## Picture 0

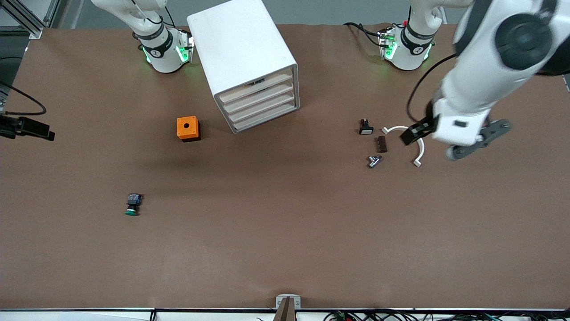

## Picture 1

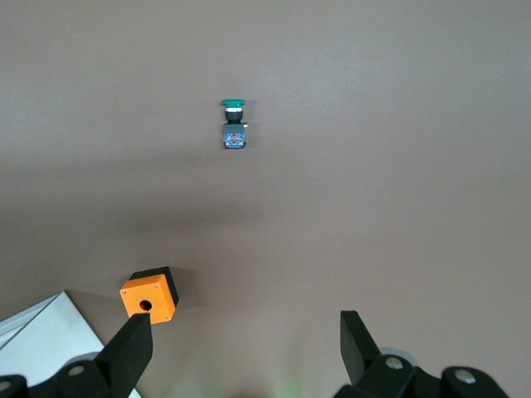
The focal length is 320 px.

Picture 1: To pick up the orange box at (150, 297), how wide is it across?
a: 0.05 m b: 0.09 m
b
